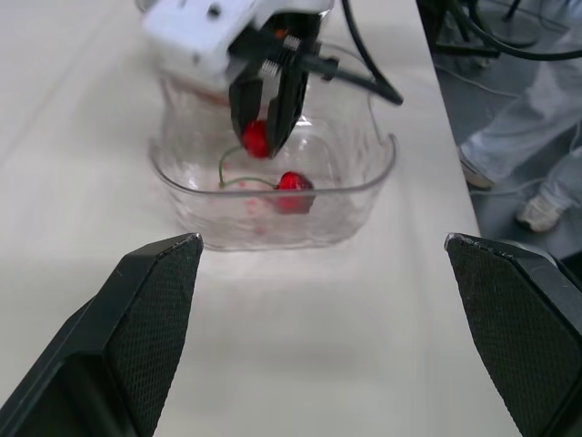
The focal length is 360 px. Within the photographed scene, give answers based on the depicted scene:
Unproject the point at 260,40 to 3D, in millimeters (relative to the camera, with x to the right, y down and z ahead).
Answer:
(-16, -85, 170)

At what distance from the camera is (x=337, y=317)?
0.23 meters

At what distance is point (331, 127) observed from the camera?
0.33 metres

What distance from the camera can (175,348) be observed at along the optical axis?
3.06 inches

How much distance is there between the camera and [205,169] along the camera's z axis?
0.29 meters

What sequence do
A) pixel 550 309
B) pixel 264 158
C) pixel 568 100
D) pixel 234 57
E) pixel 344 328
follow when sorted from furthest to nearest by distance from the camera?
pixel 568 100, pixel 264 158, pixel 344 328, pixel 234 57, pixel 550 309

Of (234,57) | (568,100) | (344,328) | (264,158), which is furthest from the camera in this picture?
(568,100)

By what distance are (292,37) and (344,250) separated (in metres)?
0.14

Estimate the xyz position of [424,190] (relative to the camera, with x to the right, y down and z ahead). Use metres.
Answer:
(0.108, -0.023, 0.296)

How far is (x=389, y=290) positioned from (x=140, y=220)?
18.3 cm

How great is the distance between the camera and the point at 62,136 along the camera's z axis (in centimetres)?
30.8

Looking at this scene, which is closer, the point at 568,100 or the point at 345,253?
the point at 345,253

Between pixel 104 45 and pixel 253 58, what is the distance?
30.2cm

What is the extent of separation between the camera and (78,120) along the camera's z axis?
32.0 centimetres

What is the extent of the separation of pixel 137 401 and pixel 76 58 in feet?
1.39

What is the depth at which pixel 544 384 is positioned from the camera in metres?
0.06

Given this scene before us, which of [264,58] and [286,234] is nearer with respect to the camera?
[264,58]

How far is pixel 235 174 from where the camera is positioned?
0.957 feet

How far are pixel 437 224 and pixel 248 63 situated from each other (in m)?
0.18

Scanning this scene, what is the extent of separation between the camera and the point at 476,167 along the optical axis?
4.236ft

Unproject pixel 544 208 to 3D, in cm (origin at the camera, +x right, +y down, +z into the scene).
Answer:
(84.8, -3.4, 120.4)

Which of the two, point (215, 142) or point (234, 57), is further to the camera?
point (215, 142)
